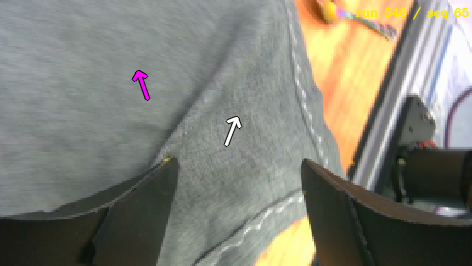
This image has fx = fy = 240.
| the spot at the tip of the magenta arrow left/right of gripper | Left. |
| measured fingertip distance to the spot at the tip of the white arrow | 1.7 in. |
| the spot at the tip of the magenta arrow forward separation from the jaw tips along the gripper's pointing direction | 1.6 in. |
